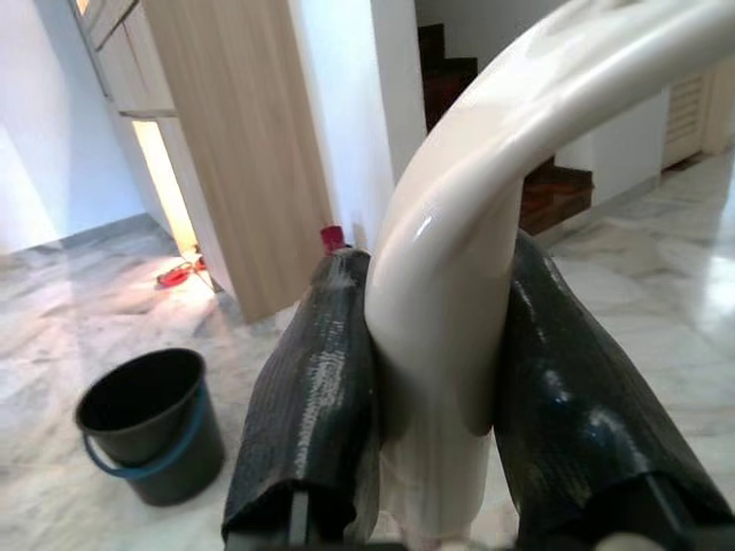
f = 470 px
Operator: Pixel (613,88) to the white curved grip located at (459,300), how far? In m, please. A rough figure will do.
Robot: 0.04m
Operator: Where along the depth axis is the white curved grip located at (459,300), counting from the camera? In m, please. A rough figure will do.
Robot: 0.06m
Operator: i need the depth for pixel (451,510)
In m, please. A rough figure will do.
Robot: 0.09m
